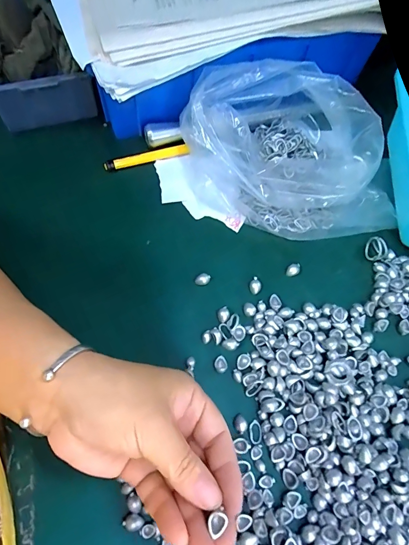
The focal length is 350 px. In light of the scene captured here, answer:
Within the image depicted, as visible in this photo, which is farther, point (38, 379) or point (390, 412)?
point (390, 412)

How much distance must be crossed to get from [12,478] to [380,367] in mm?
283

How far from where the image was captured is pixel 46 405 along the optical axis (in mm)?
190

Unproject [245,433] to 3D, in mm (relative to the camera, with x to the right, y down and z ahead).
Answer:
(30, 117, 252)

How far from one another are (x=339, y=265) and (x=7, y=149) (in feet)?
1.085

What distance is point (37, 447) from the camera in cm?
24.2

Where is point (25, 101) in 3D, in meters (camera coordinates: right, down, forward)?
(-0.163, -0.156, 0.320)

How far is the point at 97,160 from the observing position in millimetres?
337

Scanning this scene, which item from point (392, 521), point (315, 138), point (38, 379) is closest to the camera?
point (38, 379)

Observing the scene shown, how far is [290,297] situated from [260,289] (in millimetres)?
27

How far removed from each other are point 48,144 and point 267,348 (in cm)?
28.7

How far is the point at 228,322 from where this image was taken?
28.7 cm

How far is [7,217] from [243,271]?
20.9 cm

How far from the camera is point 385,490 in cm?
24.0

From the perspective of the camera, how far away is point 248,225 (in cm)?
32.5

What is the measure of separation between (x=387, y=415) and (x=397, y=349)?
0.056 meters

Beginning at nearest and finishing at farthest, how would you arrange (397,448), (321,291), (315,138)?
1. (397,448)
2. (321,291)
3. (315,138)

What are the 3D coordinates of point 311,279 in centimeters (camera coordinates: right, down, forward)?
(9.4, 0.6, 31.0)

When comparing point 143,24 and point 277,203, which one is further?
point 277,203

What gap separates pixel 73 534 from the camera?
0.730 ft

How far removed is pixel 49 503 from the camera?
22.8 centimetres

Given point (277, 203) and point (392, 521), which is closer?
point (392, 521)

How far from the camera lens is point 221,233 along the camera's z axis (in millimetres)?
325
